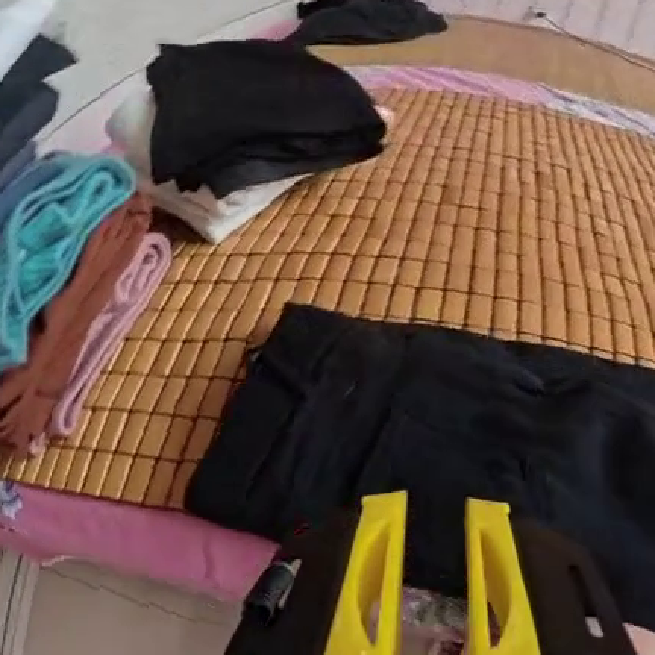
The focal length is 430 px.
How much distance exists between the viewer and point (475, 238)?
0.468 meters

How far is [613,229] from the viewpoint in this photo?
474 mm

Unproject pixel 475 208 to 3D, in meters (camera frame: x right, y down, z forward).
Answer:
(0.165, -0.151, 0.503)

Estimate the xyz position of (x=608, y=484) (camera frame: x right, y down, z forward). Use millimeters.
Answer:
(190, 96, 234)

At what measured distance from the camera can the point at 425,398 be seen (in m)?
0.305

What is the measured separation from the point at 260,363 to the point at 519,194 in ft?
1.279

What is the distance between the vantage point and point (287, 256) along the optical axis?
0.477 meters

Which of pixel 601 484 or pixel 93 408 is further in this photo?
pixel 93 408

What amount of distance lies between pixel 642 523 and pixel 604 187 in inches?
20.08

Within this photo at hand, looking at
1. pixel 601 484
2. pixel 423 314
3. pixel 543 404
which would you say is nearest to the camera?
pixel 601 484

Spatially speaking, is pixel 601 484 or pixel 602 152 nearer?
pixel 601 484

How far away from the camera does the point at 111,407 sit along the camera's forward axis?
0.387 meters

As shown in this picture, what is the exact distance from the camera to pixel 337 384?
32.4 cm

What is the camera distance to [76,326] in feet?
1.263

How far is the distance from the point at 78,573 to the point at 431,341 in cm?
94.4

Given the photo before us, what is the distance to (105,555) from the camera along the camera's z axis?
323 mm

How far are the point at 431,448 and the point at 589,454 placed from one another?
0.371 feet

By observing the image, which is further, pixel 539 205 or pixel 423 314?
pixel 539 205

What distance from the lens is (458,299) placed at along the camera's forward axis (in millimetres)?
396

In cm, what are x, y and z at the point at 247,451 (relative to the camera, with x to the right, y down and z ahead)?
(-6.0, 8.6, 30.7)

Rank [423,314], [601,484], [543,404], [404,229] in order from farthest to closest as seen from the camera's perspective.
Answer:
[404,229] > [423,314] > [543,404] > [601,484]

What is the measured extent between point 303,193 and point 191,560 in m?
0.441
